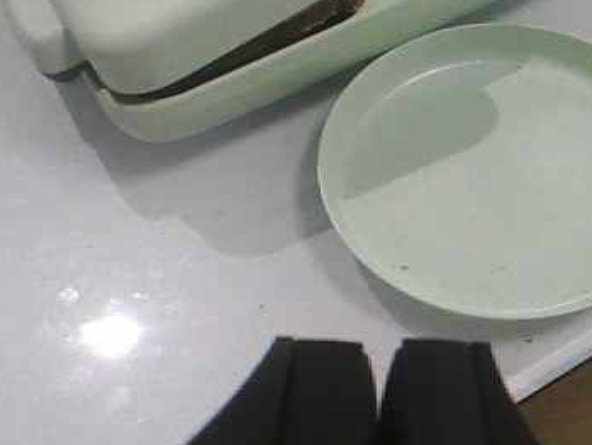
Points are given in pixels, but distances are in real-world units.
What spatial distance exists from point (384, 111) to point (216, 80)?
0.10 m

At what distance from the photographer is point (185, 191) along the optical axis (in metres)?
0.45

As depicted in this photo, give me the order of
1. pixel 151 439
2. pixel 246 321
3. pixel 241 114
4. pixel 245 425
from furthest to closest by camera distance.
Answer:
pixel 241 114 > pixel 246 321 > pixel 151 439 > pixel 245 425

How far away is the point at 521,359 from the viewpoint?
0.37 metres

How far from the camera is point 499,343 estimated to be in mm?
373

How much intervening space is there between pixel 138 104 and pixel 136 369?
124 mm

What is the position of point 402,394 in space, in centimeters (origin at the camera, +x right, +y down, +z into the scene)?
(1.3, 2.1, 10.0)

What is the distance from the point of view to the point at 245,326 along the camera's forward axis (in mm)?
399

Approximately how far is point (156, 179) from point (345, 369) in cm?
35.8

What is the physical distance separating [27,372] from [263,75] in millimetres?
178

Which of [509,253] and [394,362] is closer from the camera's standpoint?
[394,362]

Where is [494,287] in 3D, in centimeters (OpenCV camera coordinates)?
(9.3, 3.1, 38.3)

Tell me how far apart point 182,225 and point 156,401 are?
94mm

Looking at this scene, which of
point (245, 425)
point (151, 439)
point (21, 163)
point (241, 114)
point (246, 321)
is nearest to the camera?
point (245, 425)

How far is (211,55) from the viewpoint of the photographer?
1.287 feet

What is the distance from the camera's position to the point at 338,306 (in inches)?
15.62

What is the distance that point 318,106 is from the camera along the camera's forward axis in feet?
1.53

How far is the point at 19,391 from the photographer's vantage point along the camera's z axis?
0.40 metres

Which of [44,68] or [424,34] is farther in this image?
[424,34]

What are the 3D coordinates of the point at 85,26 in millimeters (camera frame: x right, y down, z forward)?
(-93, -88, 384)

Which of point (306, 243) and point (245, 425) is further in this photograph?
point (306, 243)

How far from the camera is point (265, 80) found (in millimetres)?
418

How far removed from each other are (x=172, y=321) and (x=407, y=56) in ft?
0.62
